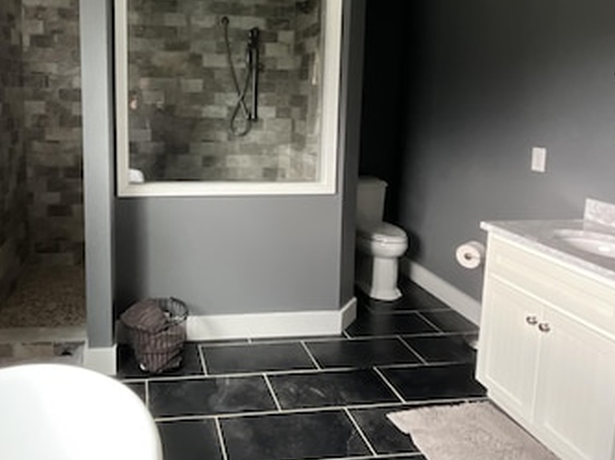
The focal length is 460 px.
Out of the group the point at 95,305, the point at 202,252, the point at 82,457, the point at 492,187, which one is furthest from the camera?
the point at 492,187

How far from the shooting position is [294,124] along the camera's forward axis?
289cm

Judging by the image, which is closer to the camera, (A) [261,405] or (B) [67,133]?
(A) [261,405]

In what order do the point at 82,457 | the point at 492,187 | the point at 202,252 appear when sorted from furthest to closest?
the point at 492,187 > the point at 202,252 > the point at 82,457

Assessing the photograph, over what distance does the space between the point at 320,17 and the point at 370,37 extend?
1062 mm

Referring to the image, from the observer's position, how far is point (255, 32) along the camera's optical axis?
2947mm

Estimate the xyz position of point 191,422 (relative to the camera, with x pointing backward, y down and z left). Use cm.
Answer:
(-205, 79, 52)

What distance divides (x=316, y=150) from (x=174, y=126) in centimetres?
90

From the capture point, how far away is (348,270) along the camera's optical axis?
290cm

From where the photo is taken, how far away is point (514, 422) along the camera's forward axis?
2366mm

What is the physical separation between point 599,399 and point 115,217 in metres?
2.05

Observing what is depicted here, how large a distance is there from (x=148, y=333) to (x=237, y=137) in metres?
1.35

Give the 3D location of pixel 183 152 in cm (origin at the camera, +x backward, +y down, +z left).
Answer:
(-268, -48, 77)

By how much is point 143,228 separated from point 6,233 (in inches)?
40.4

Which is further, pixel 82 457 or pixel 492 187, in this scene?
pixel 492 187

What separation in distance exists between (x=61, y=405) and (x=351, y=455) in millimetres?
1162

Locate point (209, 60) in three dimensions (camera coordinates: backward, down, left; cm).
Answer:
(-293, -116, 68)

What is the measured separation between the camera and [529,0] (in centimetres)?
258

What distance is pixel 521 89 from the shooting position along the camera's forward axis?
2.70m

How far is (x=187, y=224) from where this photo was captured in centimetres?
246

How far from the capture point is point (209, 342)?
266 cm

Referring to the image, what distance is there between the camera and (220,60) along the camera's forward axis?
2.97m
